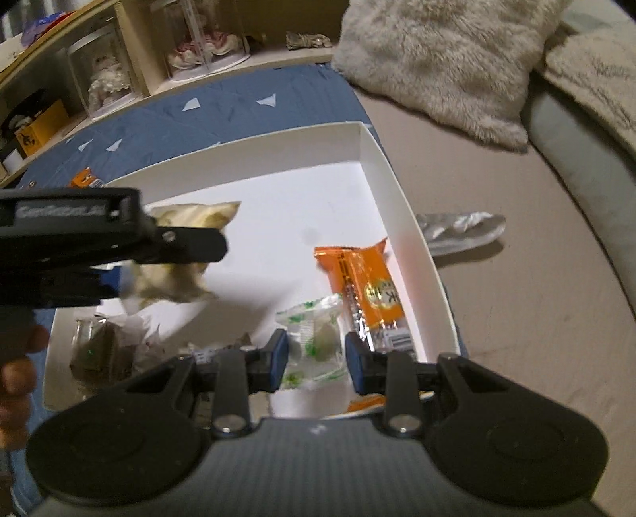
The spot at (162, 310) is how far from the camera, in centimeters?
=> 24.4
Would the spot at (178, 278) be farther from the viewpoint than the spot at (197, 93)? Reply YES or NO.
=> NO
camera to the spot at (219, 85) distance pls
Measure in centimeters.
=> 47.0
How much farther away does the spot at (493, 161) sit than the spot at (119, 366), in centimeters?
=> 15.6
depth from camera for the spot at (253, 251)
Measure in centimeters.
=> 27.0
How far off is the spot at (178, 278) from the spot at (219, 85), in centimeters?
=> 49.3
